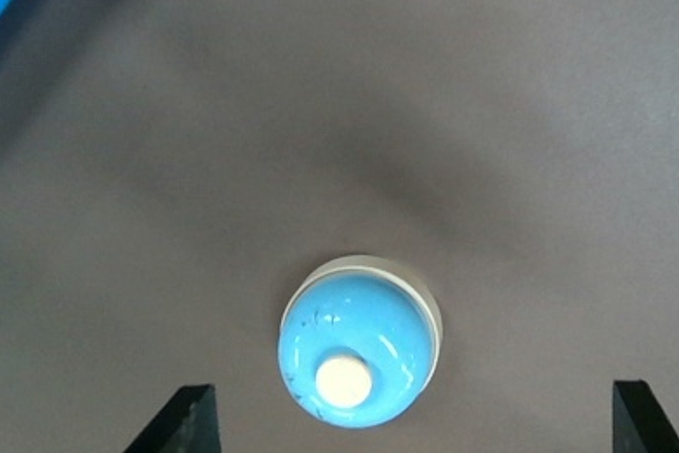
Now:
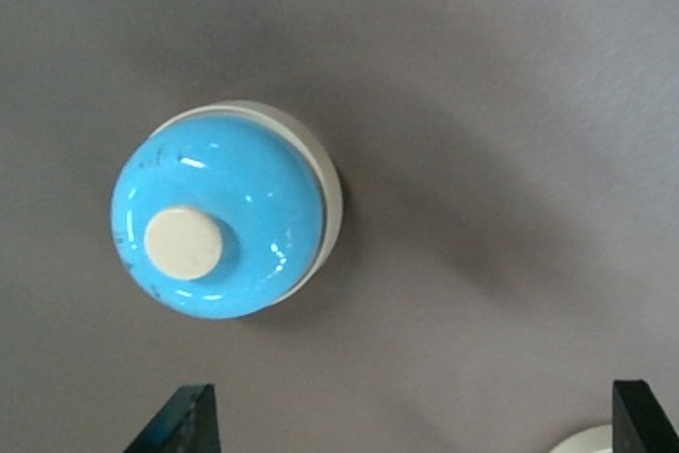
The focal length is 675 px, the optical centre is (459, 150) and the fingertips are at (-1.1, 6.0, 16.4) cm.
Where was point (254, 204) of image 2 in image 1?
[385, 341]
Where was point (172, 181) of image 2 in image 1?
[327, 334]
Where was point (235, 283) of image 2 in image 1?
[383, 402]
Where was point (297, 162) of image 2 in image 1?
[406, 299]
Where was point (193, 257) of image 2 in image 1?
[353, 392]
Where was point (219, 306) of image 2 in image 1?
[376, 417]
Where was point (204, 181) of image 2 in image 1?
[347, 331]
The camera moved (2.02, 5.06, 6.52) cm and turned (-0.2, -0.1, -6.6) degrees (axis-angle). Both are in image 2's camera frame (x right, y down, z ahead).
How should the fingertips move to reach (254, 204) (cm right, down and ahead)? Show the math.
Match in image 1: (385, 341)
Lens distortion: small
Corrected for the turn = (385, 341) rotated by (0.2, 0.1, 6.6) degrees = (365, 329)
Disparity in y = 329 - 204 = 125 px
Pixels from centre = 329 - 150 = 179 px
Depth = (focal length * move down - pixels from centre * move ahead) / disparity = (675 * 5.06 - 179 * 6.52) / 125 = (3415.5 - 1167.08) / 125 = 2248.42 / 125 = 18.0 cm
Right of the camera = (x - centre x) * depth / focal length = (254 - 459) * 18.0 / 675 = -5.5 cm
Down from the camera = (y - centre y) * depth / focal length = (204 - 150) * 18.0 / 675 = 1.4 cm
Offset = (right, down, depth) - fingertips = (-5.5, 1.4, 18.0) - (-1.1, 6.0, 16.4) = (-4.4, -4.6, 1.6) cm
Is that point where the fingertips would close? no
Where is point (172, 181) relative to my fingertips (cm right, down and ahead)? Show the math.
Match in image 1: (327, 334)
Lens distortion: small
Corrected for the turn = (327, 334) rotated by (0.2, 0.1, 6.6) degrees = (308, 315)
Disparity in x = 308 - 172 = 136 px
Pixels from centre = 308 - 459 = -151 px
Depth = (focal length * move right - pixels from centre * move ahead) / disparity = (675 * 2.02 - (-151) * 6.52) / 136 = (1363.5 - (-984.52)) / 136 = 2348.02 / 136 = 17.3 cm
Right of the camera = (x - centre x) * depth / focal length = (172 - 459) * 17.3 / 675 = -7.4 cm
Down from the camera = (y - centre y) * depth / focal length = (181 - 150) * 17.3 / 675 = 0.8 cm
Offset = (right, down, depth) - fingertips = (-7.4, 0.8, 17.3) - (-1.1, 6.0, 16.4) = (-6.3, -5.2, 0.9) cm
Is that point where the fingertips would close? no
